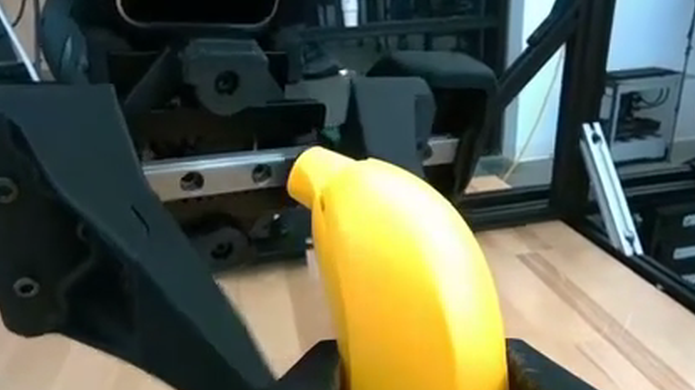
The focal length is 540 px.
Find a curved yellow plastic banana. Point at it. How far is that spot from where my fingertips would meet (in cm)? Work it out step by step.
Where the fingertips would meet: at (420, 364), depth ≈ 11.0 cm
Curved yellow plastic banana: at (404, 266), depth ≈ 8.9 cm
Ahead = object depth - fingertip depth = 8.9 - 11.0 = -2.1 cm
Right of the fingertips ≈ -0.4 cm
Down from the fingertips ≈ -2.0 cm
Total distance = sqrt(ahead^2 + right^2 + down^2) = sqrt((-2.1)^2 + (-0.4)^2 + (-2.0)^2) = 2.9 cm
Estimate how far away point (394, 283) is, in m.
0.09
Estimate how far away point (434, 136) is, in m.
0.19
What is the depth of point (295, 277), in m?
0.55
